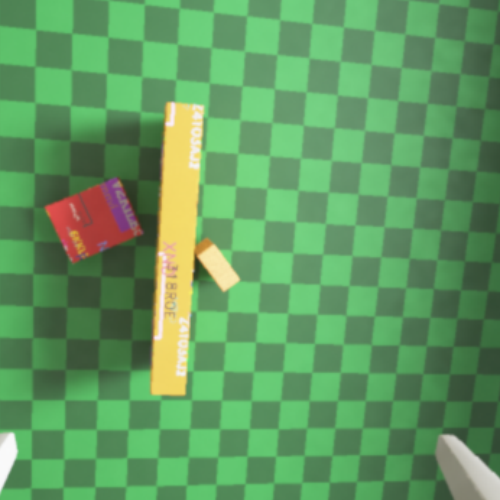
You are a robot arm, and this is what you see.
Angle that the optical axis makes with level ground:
77 degrees
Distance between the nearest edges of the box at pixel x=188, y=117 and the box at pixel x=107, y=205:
14 millimeters
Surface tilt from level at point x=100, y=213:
0 degrees
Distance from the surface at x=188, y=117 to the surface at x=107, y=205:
130 millimeters
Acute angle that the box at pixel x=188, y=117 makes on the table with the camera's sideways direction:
85 degrees
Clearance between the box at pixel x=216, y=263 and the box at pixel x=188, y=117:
7 millimeters
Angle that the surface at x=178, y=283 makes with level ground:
0 degrees
